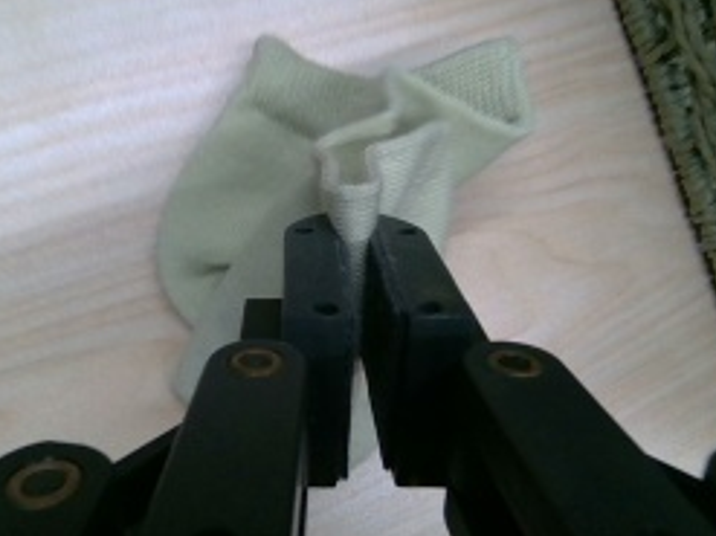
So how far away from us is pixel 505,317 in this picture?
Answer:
0.164 m
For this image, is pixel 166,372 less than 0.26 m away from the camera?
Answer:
Yes
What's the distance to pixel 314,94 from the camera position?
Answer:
0.146 m
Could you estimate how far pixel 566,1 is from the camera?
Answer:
0.175 m
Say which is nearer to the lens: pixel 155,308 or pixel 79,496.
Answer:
Pixel 79,496
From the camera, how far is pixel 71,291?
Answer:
0.137 m
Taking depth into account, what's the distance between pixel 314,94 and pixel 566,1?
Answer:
0.079 m
